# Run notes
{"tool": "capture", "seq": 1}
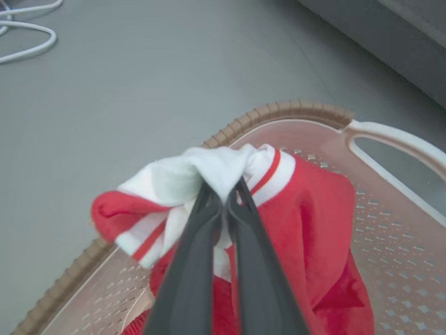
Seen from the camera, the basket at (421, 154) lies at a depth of 0.129 meters.
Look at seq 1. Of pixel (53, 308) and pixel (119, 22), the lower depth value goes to pixel (53, 308).
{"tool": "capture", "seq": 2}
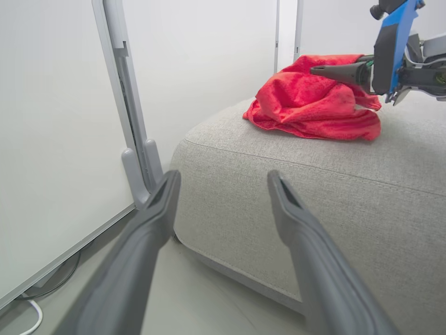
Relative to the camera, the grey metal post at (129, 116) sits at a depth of 0.623 meters.
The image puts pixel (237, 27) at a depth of 0.957 meters.
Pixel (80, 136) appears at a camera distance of 0.510 meters.
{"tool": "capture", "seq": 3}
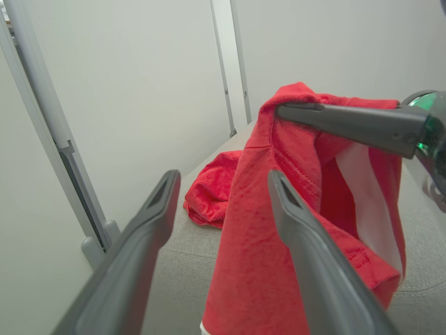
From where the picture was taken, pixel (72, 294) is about 0.604 meters away.
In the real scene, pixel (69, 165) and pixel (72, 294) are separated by 0.338 meters, point to point.
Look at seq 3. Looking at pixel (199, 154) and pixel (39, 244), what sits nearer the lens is pixel (39, 244).
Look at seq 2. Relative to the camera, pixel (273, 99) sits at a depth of 0.327 meters.
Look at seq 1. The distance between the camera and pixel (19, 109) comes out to 0.328 meters.
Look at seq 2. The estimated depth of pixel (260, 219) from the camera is 0.333 meters.
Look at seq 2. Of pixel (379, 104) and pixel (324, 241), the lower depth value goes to pixel (324, 241).
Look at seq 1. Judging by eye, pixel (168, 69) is 0.357 meters from the camera.
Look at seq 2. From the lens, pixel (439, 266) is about 0.224 meters away.
